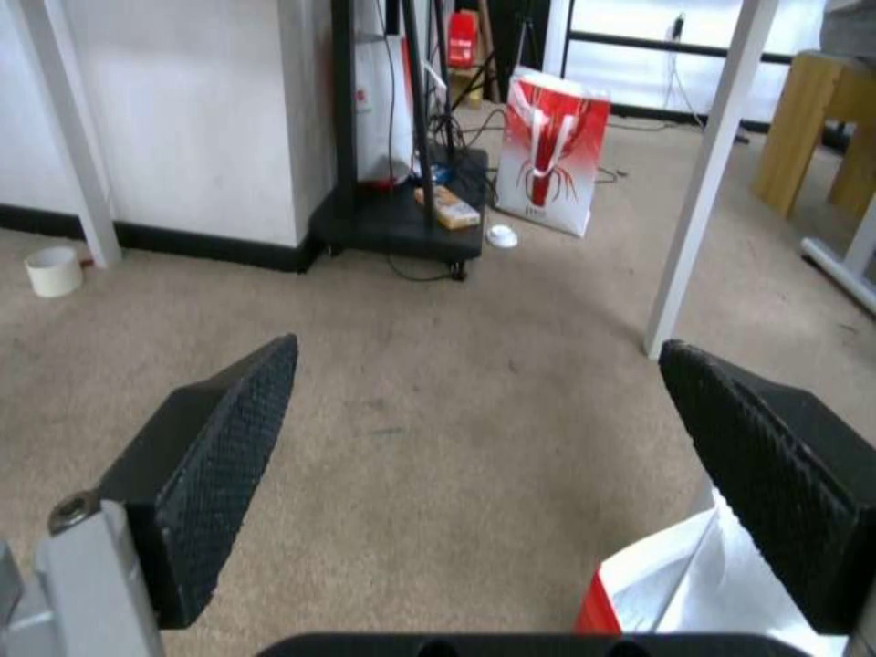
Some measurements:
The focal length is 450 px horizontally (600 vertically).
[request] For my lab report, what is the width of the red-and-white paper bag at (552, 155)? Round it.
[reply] 1 foot
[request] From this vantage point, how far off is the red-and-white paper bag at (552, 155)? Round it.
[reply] 4 feet
